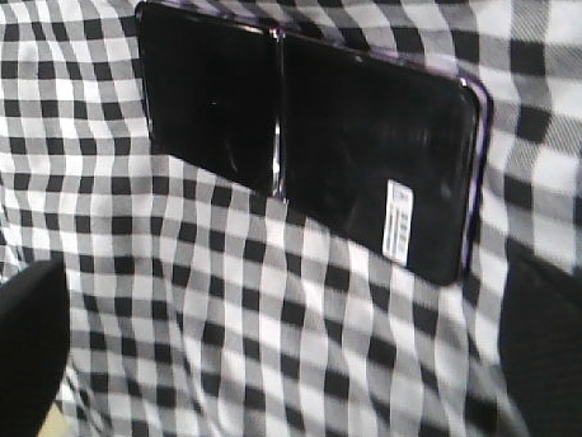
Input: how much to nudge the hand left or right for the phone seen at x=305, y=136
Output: 1.0 centimetres to the right
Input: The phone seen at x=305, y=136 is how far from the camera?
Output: Around 23.6 centimetres
